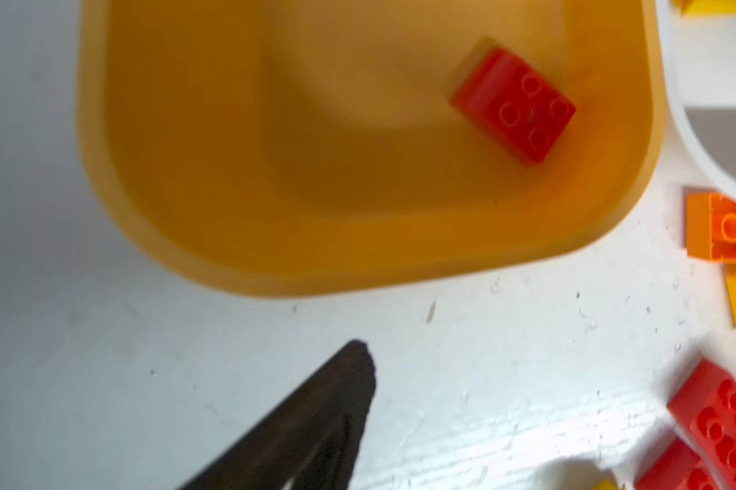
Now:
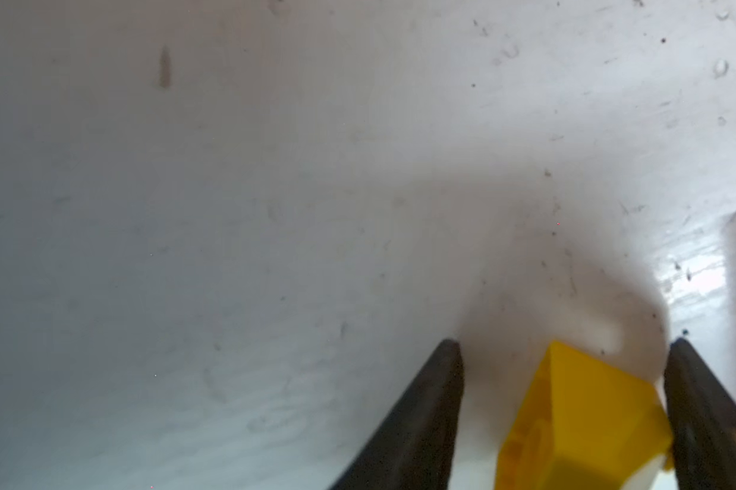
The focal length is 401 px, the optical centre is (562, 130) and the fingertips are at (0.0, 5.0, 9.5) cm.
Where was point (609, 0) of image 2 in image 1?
[637, 308]
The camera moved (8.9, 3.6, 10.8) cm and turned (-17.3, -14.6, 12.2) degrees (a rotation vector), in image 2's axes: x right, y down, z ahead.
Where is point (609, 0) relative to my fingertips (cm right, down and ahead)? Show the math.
In image 1: (637, 308)
Lens distortion: small
Without the rotation = (637, 308) rotated by (17.3, 14.6, -12.2) degrees = (765, 156)
Disparity in x = 765 - 609 = 156 px
Pixels from centre = 765 - 562 = 203 px
Depth = (focal length * move right - pixels from centre * move ahead) / disparity = (401 * 8.9 - 203 * 10.8) / 156 = (3568.9 - 2192.4) / 156 = 1376.5 / 156 = 8.8 cm
Right of the camera: about 1.1 cm
Down from the camera: about -2.7 cm
From the fingertips = (right, down, depth) - fingertips = (1.1, -2.7, 8.8) - (0.0, 5.0, 9.5) = (1.1, -7.7, -0.7) cm
Between the fingers? no
